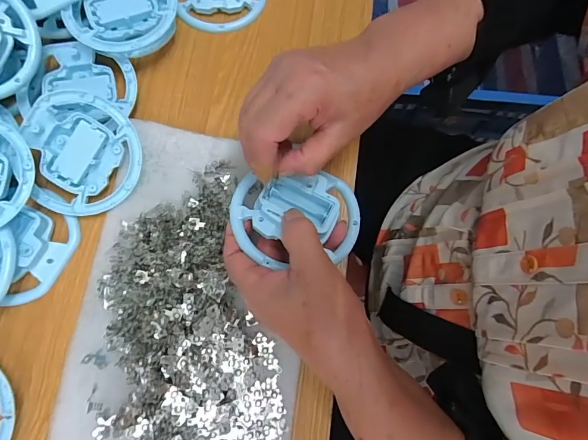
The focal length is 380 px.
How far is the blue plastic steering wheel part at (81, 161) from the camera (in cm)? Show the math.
Opposite edges: (80, 91), (80, 216)
Physical span ~ 11.2 cm
Apparent span = 216 - 91 = 125 px
Depth = focal length * physical span / apparent span = 380 * 11.2 / 125 = 34.0 cm
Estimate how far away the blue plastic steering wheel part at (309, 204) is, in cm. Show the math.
Opposite edges: (228, 219), (360, 219)
Physical span ~ 10.5 cm
Apparent span = 360 - 228 = 132 px
Depth = focal length * physical span / apparent span = 380 * 10.5 / 132 = 30.2 cm
